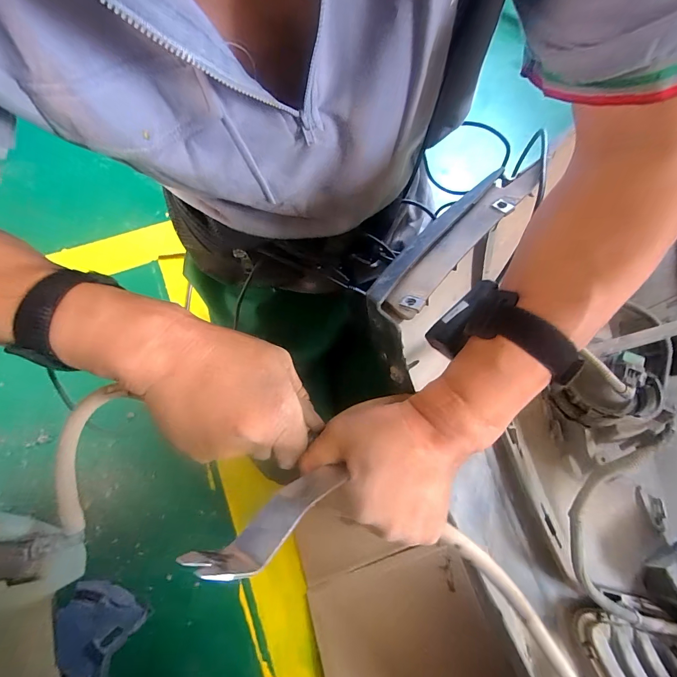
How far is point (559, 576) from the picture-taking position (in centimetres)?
48.4

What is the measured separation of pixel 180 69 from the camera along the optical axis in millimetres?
192

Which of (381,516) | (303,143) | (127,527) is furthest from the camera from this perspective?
(127,527)

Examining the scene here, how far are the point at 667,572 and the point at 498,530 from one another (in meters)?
0.230

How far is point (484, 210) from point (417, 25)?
0.523 ft

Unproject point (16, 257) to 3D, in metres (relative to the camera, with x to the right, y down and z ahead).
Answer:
(-0.211, -0.054, 0.224)

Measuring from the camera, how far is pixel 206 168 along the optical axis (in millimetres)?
247

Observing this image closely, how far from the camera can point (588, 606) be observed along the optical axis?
46.7 centimetres

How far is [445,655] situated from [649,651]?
10.73 inches

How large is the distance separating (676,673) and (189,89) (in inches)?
33.71

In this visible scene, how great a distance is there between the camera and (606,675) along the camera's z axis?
1.488ft

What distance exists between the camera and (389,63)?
20.5 centimetres

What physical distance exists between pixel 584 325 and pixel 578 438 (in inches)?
12.33

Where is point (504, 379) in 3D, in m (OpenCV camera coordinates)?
(0.106, 0.026, 0.218)

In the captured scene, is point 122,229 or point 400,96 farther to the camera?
point 122,229

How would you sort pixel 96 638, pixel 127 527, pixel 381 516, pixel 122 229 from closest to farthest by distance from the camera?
1. pixel 381 516
2. pixel 96 638
3. pixel 127 527
4. pixel 122 229

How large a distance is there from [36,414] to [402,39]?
2.819ft

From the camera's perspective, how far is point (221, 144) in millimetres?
234

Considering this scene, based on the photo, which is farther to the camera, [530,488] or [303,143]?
[530,488]

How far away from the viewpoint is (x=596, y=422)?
42.2cm

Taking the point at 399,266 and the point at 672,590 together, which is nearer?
the point at 399,266

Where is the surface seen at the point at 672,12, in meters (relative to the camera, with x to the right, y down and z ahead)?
(0.148, -0.144, 0.151)

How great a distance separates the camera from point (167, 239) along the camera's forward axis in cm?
93.3
